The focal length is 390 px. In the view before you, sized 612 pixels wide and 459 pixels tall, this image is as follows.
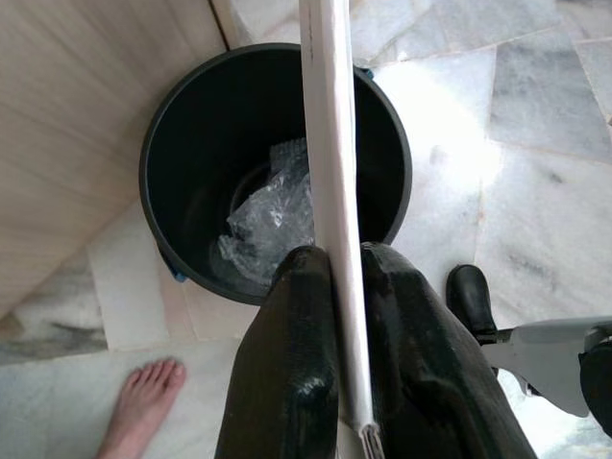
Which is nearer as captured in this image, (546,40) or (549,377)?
(549,377)

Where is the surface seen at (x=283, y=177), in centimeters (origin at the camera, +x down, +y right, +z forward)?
(-7.7, -3.2, 57.1)

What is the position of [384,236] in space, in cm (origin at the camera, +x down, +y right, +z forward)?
(0.7, 7.5, 36.9)

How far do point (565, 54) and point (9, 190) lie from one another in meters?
0.916

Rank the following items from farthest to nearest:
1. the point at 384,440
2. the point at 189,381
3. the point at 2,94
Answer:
the point at 189,381 → the point at 2,94 → the point at 384,440

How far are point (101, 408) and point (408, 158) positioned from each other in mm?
649

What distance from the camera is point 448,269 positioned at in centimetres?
66.3

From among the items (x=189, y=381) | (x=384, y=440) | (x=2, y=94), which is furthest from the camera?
(x=189, y=381)

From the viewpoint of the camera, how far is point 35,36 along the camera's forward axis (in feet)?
1.082

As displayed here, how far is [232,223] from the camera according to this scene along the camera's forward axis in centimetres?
56.0

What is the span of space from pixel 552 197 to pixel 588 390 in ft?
1.477

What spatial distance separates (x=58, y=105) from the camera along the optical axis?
396mm

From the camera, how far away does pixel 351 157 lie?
0.072m

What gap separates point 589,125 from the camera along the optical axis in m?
0.706

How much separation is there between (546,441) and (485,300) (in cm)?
25.0

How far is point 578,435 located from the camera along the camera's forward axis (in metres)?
0.623

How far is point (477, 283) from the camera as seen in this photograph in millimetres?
627

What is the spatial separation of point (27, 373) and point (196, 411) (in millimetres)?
305

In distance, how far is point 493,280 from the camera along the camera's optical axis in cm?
66.2

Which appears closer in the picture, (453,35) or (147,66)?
(147,66)

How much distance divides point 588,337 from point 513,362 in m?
0.114

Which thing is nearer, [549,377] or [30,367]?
[549,377]

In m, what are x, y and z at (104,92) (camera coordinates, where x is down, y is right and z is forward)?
(-0.150, -0.220, 0.423)
